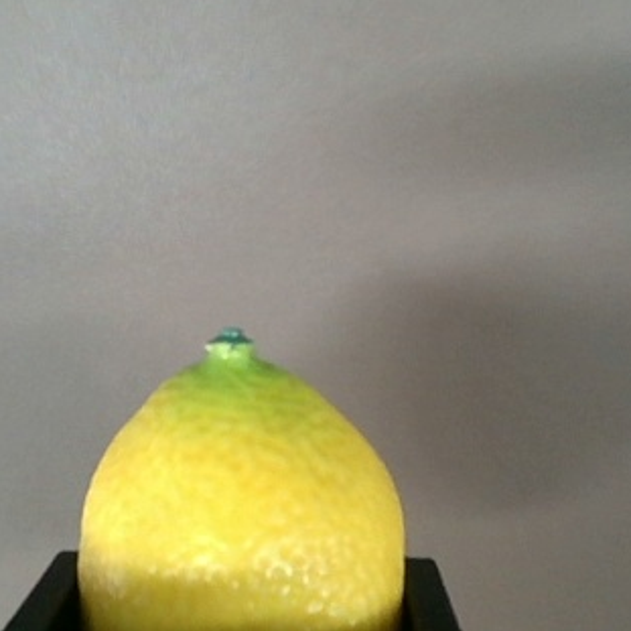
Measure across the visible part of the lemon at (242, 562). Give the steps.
True size ≈ 5.4 cm
Edges: (80, 562), (402, 562)
Size in the image = 402 - 80 = 322 px
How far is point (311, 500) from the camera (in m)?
0.124
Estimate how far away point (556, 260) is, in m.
0.255
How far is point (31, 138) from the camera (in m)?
0.262
